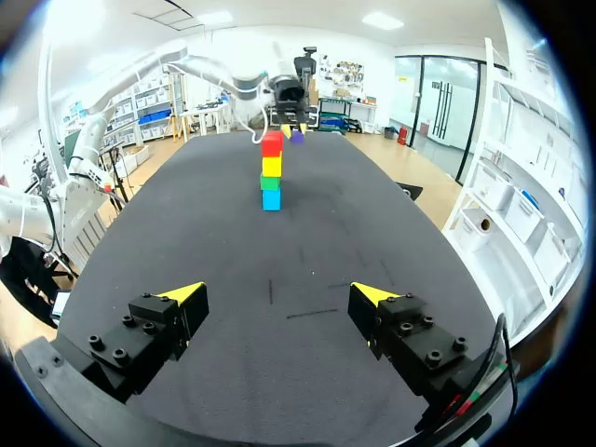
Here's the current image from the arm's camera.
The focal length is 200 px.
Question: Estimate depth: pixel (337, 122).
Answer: 3.965 m.

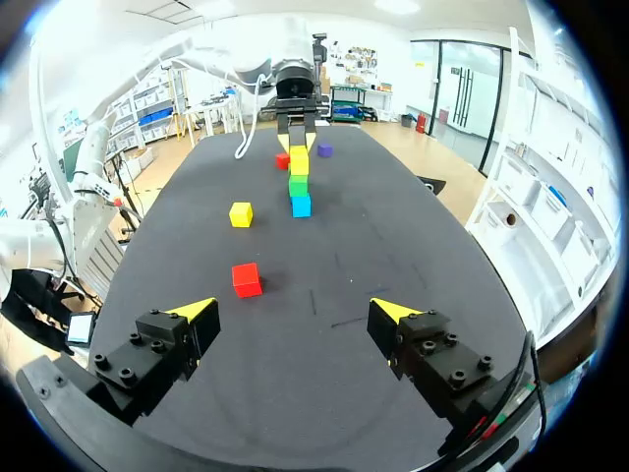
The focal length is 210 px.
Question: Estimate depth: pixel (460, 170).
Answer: 2.440 m.

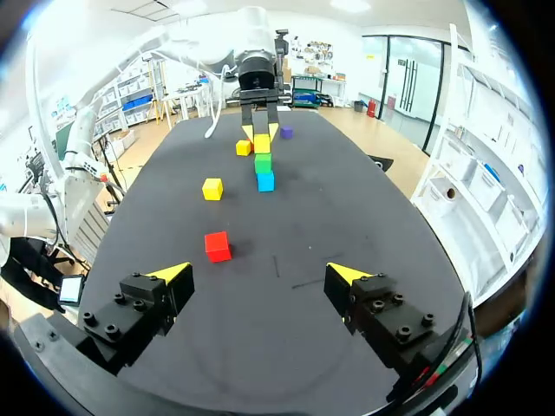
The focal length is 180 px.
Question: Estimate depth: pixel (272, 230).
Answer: 0.290 m.

